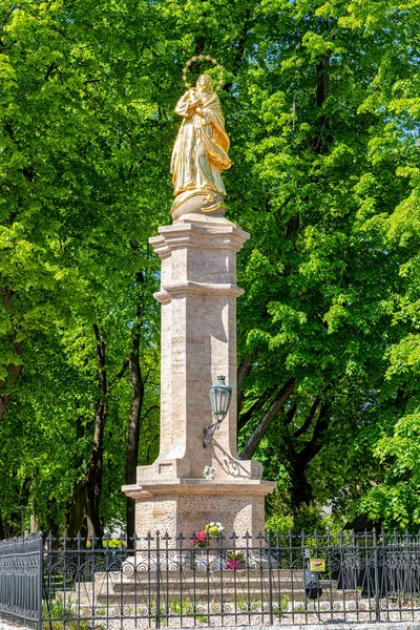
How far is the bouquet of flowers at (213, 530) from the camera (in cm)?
1481.2
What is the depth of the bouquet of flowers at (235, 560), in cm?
1457.8
